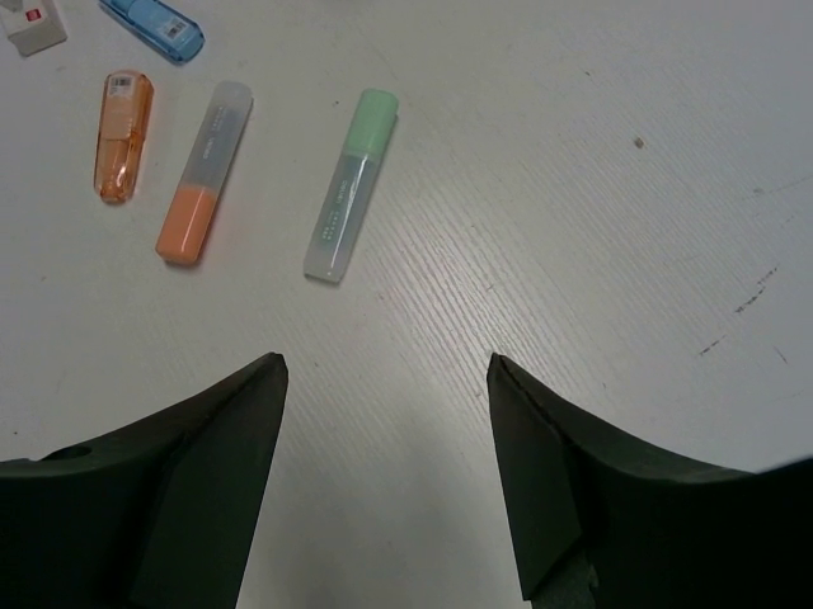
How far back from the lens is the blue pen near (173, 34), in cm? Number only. 31.3
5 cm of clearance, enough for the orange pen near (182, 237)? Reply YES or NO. YES.
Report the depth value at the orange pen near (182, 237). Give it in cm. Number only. 28.0
